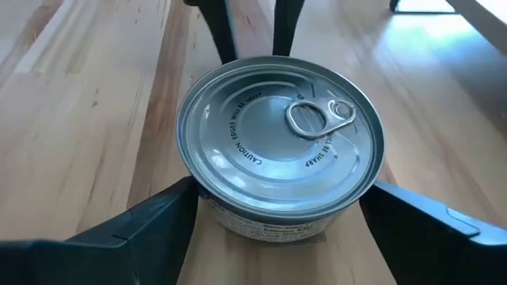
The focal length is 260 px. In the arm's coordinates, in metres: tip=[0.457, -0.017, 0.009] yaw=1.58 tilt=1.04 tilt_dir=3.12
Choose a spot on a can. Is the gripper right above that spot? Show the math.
Can: pixel (282, 142)
Spot straight below the gripper: (283, 187)
Offset right in the picture ≈ -0.003 m
Offset up in the picture ≈ 0.007 m
Picture right, in the arm's axes = (cos(yaw), sin(yaw)) = (cos(1.58), sin(1.58)) = (-0.009, 1.000)
Picture up, in the arm's axes = (-sin(yaw), cos(yaw)) = (-1.000, -0.009)
Move = offset right × picture right + offset up × picture up = -0.003 × (-0.009, 1.000) + 0.007 × (-1.000, -0.009) = (-0.007, -0.003) m
Goal = tip + move = (0.457, -0.017) + (-0.007, -0.003) = (0.450, -0.020) m
Distance to move = √((-0.007)² + (-0.003)²) = 0.008 m
Lined up (within 0.02 m)? 0.008 < 0.02, so yes
